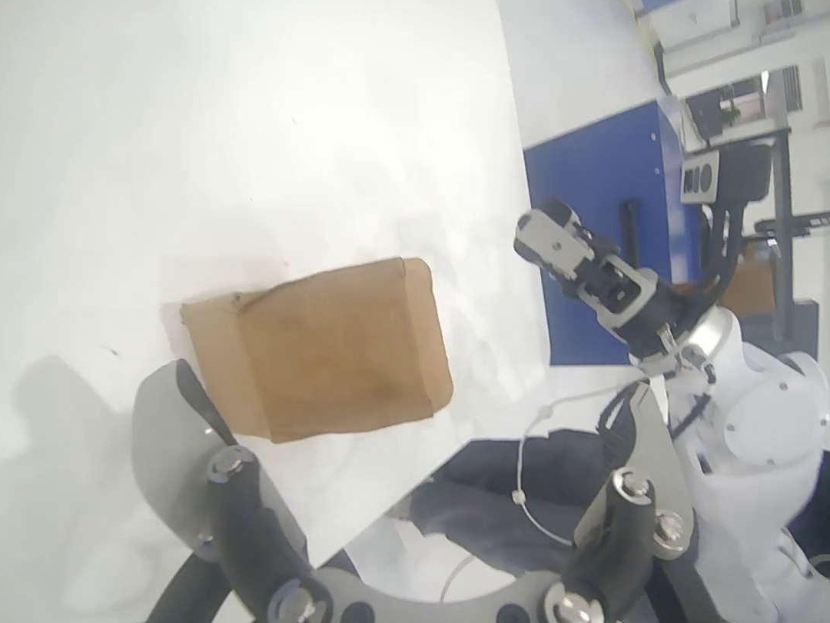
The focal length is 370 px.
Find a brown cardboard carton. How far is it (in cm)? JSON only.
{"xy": [346, 348], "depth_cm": 17.0}
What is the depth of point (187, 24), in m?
0.214
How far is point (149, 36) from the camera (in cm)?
19.9
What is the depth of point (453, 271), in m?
0.429
